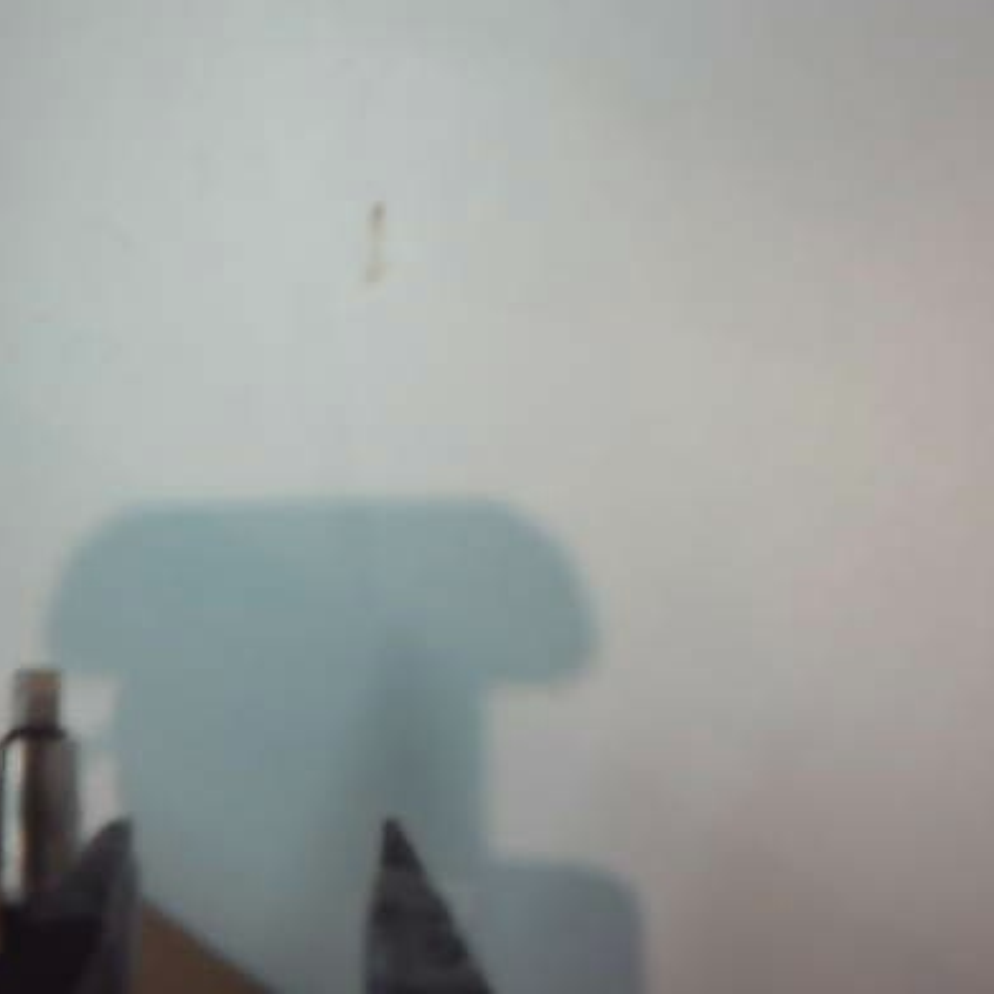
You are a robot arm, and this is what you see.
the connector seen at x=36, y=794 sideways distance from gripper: Left 3 cm.
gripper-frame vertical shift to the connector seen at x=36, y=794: Down 2 cm.
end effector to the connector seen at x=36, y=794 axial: 2 cm.
